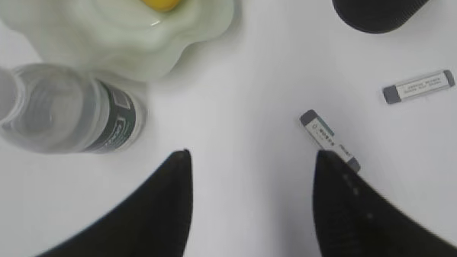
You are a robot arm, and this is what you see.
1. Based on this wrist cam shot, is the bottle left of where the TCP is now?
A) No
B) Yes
B)
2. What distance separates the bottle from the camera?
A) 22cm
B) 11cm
A)
